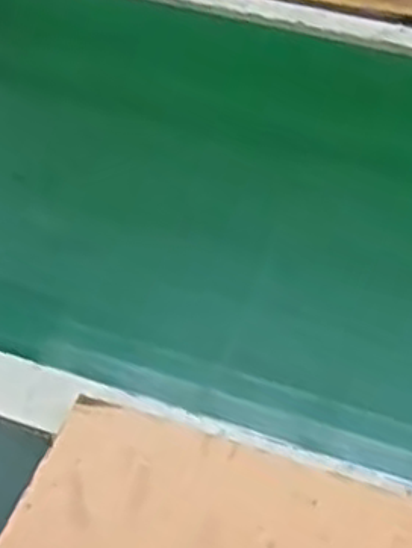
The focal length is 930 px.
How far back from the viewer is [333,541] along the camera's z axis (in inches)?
16.44

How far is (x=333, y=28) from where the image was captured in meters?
0.781

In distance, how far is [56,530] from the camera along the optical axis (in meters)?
0.413

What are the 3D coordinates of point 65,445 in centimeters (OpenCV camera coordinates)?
(-6.8, 8.3, 44.6)

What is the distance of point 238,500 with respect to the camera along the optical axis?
1.405 ft

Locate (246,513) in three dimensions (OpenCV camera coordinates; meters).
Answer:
(0.018, 0.109, 0.423)

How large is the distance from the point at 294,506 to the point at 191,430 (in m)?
0.064

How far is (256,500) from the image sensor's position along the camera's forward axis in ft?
1.408

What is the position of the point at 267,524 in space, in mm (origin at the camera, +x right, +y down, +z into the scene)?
(28, 113, 420)

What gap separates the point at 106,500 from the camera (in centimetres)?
42.7

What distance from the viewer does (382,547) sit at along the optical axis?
417 millimetres

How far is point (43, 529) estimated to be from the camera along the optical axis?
414 millimetres

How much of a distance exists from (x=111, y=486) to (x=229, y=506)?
0.056m

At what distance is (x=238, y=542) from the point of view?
412 millimetres

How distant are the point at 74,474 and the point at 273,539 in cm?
9.7

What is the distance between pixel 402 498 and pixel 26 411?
18.8cm
